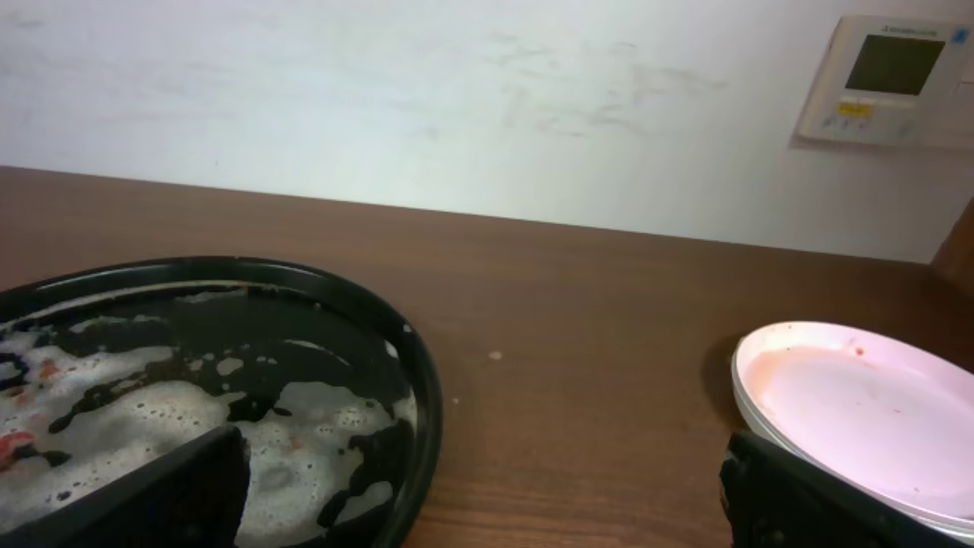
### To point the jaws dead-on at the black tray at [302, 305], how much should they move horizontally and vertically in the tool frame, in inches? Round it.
left: 6 inches and down: 5 inches

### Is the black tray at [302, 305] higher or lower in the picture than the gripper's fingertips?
higher

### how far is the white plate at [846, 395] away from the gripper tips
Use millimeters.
400 millimeters

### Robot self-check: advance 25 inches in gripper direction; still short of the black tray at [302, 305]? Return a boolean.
false

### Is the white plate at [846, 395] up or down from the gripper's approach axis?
down

